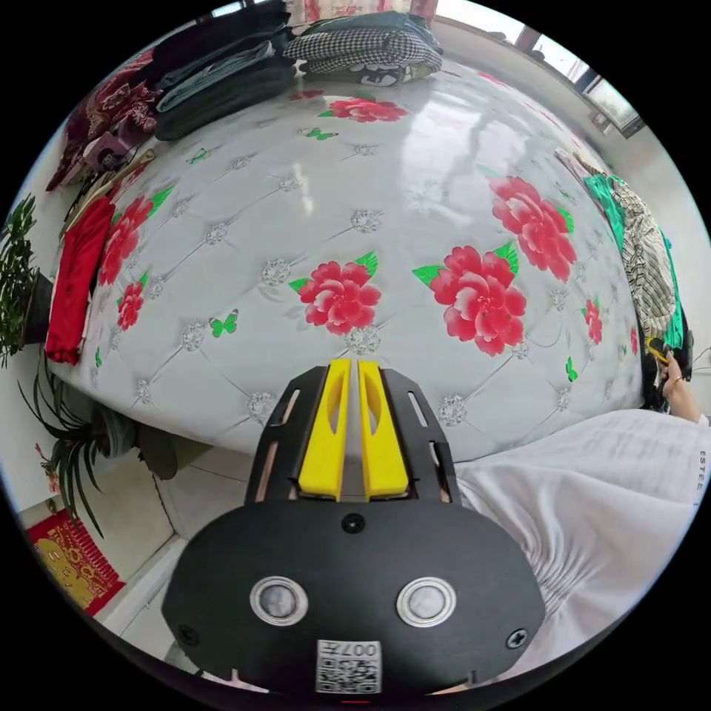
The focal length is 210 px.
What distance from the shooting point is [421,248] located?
21.0 centimetres

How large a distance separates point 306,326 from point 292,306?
26 millimetres

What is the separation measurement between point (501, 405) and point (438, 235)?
212 mm

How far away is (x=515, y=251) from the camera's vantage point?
0.714 ft

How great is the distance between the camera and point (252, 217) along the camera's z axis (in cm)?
20.2

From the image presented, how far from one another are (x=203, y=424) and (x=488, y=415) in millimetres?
323

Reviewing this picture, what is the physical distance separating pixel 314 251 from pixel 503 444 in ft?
1.02

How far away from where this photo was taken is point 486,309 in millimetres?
212

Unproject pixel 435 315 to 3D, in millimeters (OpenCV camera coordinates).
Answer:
(80, -48, 208)

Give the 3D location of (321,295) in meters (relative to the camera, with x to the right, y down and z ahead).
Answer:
(-0.039, -0.066, 0.204)

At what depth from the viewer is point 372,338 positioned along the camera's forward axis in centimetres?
20.3

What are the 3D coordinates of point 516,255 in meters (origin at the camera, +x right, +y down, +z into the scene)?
(0.218, -0.146, 0.218)

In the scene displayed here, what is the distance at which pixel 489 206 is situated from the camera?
214 mm

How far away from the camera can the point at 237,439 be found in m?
0.19

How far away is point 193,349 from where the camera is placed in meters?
0.19

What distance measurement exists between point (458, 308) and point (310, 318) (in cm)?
15.9

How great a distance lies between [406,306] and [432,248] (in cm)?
8.1

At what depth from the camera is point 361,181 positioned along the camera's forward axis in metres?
0.21
